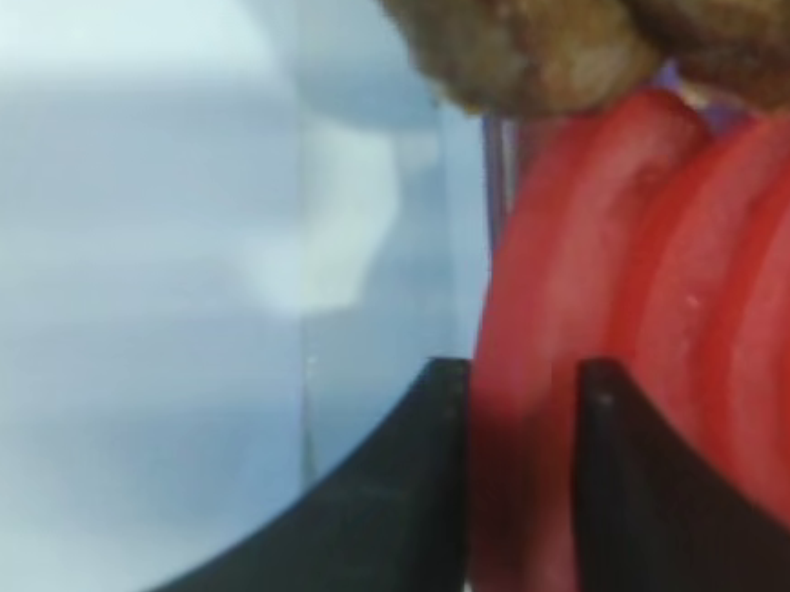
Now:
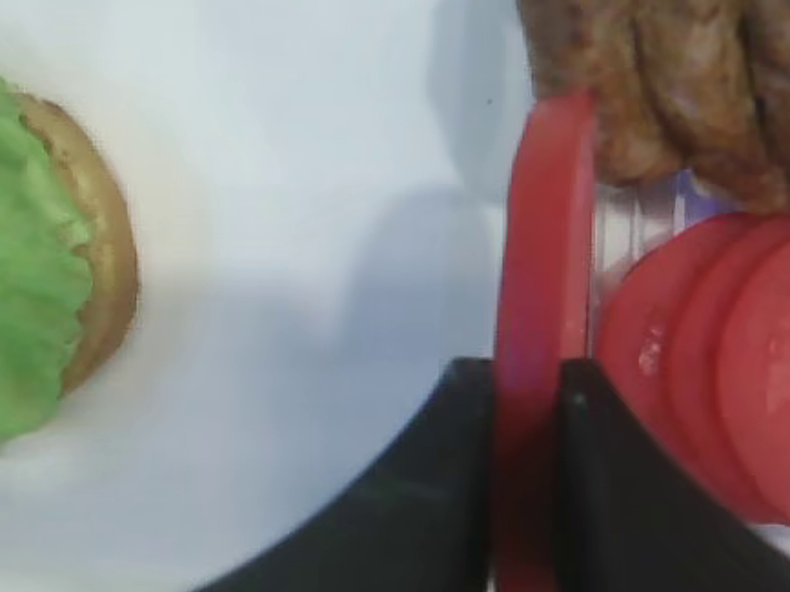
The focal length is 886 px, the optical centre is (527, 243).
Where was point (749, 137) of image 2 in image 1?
[784, 8]
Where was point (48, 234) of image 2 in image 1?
out of view
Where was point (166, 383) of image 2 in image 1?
out of view
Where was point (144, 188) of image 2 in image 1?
out of view
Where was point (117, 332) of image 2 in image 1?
out of view
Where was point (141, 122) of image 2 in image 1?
out of view
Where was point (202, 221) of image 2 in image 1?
out of view
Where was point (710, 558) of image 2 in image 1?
on the gripper
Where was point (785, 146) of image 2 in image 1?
out of view
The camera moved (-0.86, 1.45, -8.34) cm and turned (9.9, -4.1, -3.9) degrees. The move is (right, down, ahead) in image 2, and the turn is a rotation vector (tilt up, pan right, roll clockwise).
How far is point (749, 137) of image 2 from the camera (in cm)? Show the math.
Match in image 1: (784, 8)
Lens distortion: small
Corrected for the turn = (784, 8) rotated by (-9.9, 4.1, 3.9) degrees = (856, 182)
Parallax in x = 856 - 749 = 107 px
Pixels from centre = 856 - 527 = 329 px
Depth = (focal length * move right - pixels from centre * move ahead) / parallax = (886 * (-0.86) - 329 * (-8.34)) / 107 = (-761.96 - (-2743.86)) / 107 = 1981.9 / 107 = 18.5 cm
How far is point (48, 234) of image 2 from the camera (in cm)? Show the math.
Match in image 1: out of view, so can't triangulate
Estimated depth ≈ 22.1 cm
